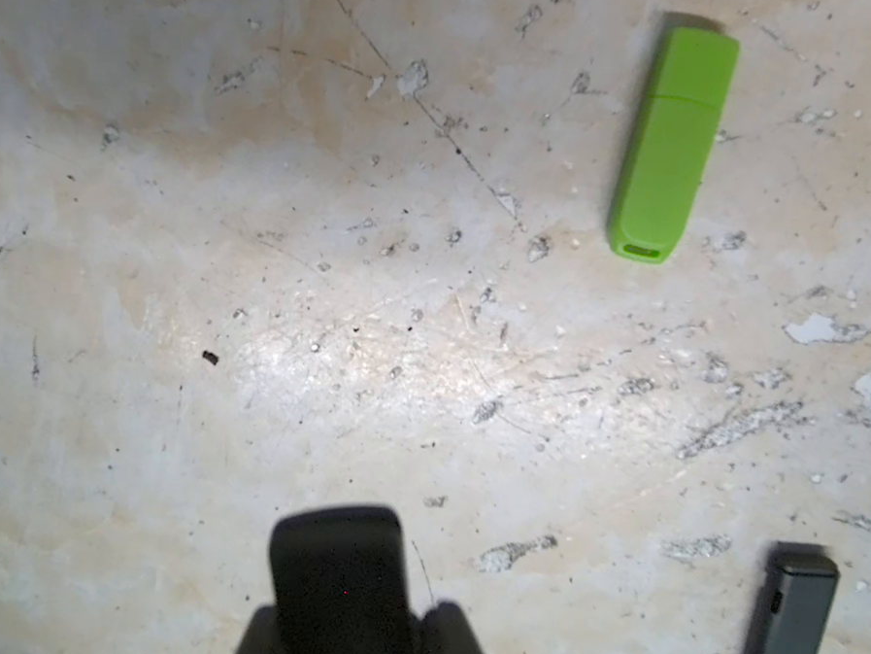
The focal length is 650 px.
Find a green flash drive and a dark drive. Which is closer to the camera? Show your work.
Green flash drive: at (691, 77), depth: about 17.0 cm
Dark drive: at (801, 574), depth: about 20.9 cm
Comparison: 17.0 < 20.9
Closer: green flash drive
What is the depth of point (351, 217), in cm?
19.0
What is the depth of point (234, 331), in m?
0.200
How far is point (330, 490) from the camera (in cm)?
21.3
